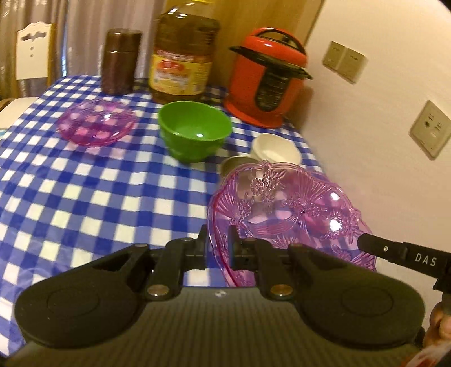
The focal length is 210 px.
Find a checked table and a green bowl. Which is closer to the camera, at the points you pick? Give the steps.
Checked table: pixel (84, 198), depth ~ 29.2 cm
Green bowl: pixel (194, 131), depth ~ 46.5 cm
Comparison: 29.2 < 46.5
Answer: checked table
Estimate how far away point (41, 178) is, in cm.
27.8
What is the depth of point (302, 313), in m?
0.048
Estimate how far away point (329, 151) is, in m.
0.533
